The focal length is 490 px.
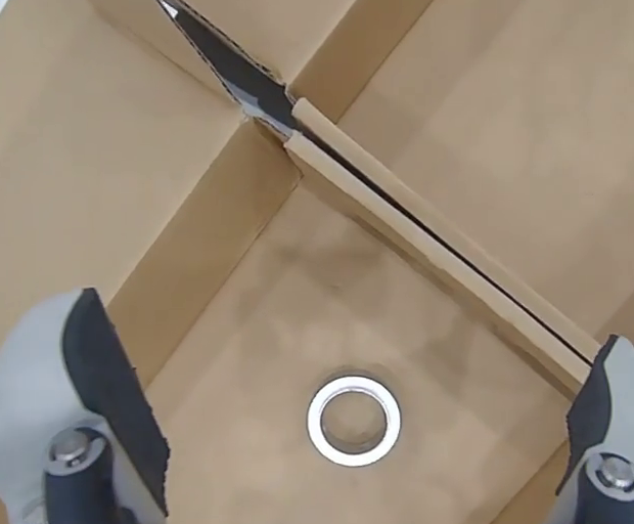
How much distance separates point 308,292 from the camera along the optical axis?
267mm

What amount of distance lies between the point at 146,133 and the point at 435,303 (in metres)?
0.162

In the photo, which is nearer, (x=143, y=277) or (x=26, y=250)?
(x=143, y=277)

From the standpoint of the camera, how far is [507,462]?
0.832 ft

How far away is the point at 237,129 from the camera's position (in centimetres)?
20.6

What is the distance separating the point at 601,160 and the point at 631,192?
2.3 centimetres

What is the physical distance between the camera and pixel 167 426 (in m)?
0.277

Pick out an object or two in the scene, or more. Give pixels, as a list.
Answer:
- silver ring (355, 420)

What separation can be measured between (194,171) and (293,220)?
0.072m

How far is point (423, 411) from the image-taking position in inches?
10.21

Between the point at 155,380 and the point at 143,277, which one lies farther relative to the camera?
the point at 155,380

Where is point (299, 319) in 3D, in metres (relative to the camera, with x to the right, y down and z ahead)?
(-0.010, 0.032, 0.268)

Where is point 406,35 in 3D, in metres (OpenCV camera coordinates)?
(0.046, -0.116, 0.259)

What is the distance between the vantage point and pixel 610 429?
86 millimetres

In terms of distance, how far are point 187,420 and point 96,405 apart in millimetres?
202

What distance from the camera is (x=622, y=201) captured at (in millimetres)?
248

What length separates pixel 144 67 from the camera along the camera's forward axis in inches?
9.72
